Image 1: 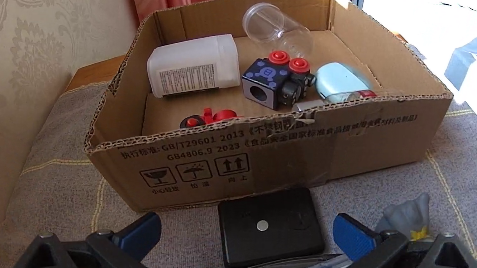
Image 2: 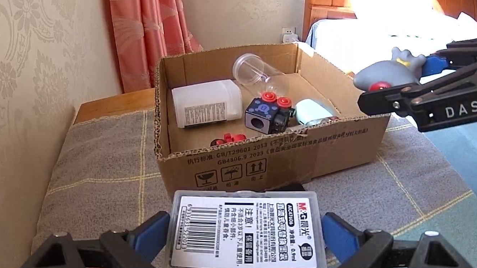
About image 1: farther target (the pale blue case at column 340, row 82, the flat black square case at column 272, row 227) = pale blue case
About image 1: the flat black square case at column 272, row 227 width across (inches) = 2.6
